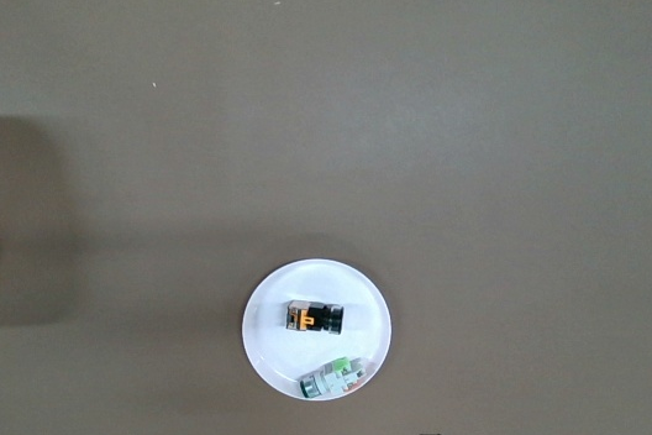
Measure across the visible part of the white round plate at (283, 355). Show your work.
True size ~ 18.6 cm
Edges: (242, 329), (390, 329)
Size in pixels = 390 - 242 = 148 px
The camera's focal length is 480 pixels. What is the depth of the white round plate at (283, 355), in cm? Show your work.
Distance from the camera = focal length * true size / size in pixels = 480 * 18.6 / 148 = 60.3 cm
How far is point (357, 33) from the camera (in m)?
0.538
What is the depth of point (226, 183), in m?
0.575
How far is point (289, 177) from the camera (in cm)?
57.3
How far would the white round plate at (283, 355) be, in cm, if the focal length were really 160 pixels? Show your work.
Distance from the camera = focal length * true size / size in pixels = 160 * 18.6 / 148 = 20.1 cm
